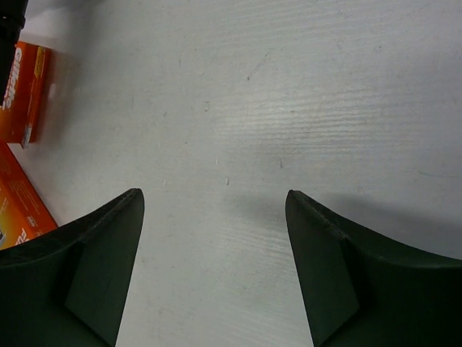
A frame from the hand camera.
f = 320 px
Operator: Relative to my fingertips, how far to the side is the orange cardboard razor box located at (x=2, y=213), in cm? A rough figure will do. Format: JSON Count right as positive.
Robot: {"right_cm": -21}
Operator: Quick check: fingertips to the orange cardboard razor box located at (x=2, y=213), along the approach axis, how far, in cm? A rough figure will do. Format: JSON
Robot: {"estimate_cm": 7}
